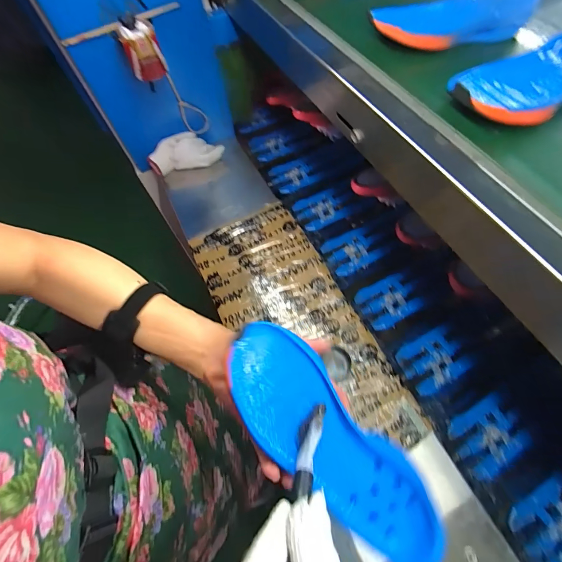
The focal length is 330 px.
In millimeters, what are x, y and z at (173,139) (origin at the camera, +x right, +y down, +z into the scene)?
(-269, -359, 820)

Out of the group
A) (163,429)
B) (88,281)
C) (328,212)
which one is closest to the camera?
(88,281)

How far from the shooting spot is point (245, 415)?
1.057 feet

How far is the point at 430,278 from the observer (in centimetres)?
74.6

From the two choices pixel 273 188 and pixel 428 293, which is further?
pixel 273 188

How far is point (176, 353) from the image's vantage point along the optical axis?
0.363 m

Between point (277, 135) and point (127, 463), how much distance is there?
33.51 inches

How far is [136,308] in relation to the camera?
368 mm

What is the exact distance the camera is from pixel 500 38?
0.411 metres

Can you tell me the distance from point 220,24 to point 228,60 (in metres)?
0.087

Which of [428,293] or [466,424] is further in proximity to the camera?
[428,293]

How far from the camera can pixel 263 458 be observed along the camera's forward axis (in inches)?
12.55

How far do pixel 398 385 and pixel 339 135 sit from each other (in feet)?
2.110

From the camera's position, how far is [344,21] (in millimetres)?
507

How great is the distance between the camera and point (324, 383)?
0.330 metres

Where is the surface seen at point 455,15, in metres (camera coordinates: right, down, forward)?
(0.239, -0.362, 0.412)

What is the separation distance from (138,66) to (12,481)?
676 millimetres

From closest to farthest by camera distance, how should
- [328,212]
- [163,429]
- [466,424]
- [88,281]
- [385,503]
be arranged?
1. [385,503]
2. [88,281]
3. [163,429]
4. [466,424]
5. [328,212]

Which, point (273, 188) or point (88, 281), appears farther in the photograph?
point (273, 188)

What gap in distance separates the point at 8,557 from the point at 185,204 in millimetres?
966

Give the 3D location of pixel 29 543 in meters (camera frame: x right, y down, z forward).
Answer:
(-0.132, 0.137, 0.198)

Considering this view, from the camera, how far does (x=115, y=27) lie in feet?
1.912

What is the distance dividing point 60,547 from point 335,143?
904mm
